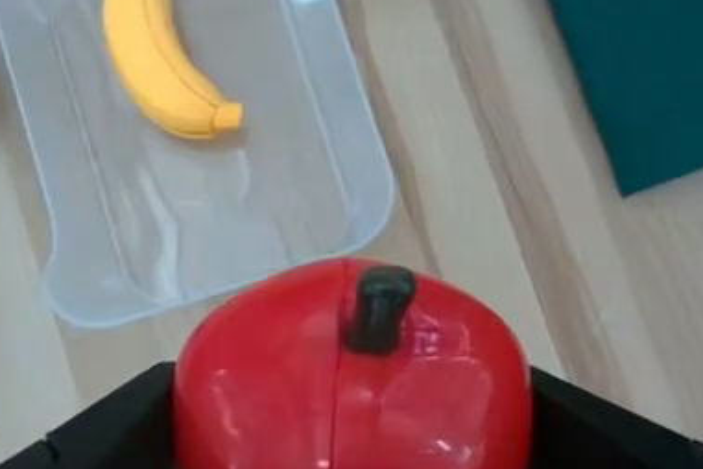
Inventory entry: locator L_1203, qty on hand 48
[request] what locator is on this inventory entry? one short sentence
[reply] The locator is L_1203.
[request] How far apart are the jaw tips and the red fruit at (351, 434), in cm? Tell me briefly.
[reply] Around 3.3 centimeters to the red fruit at (351, 434).
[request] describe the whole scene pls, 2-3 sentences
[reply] A glossy red toy apple with a dark stem is at the bottom center, between black gripper fingers. Behind it, a clear plastic container with a yellow toy banana in it sits on a light wood-grain surface. A flat dark teal object is at the upper right.
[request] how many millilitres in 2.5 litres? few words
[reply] 2500 millilitres
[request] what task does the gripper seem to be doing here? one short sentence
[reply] It seems to be holding a toy apple, probably to put it in the clear plastic container with the banana.
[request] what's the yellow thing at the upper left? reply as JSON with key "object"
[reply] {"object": "toy banana"}
